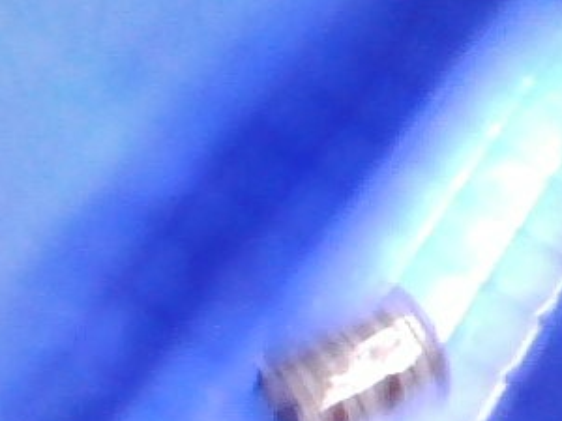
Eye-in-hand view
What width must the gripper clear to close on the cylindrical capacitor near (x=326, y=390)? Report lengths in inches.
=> Looks like 1.1 inches.
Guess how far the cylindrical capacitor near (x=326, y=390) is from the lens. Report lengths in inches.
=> It's roughly 10.9 inches from the lens.
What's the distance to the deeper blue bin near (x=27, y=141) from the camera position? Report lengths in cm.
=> Maybe 31.2 centimetres.
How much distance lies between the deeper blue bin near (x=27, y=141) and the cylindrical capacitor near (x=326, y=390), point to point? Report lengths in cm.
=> Around 13.0 centimetres.
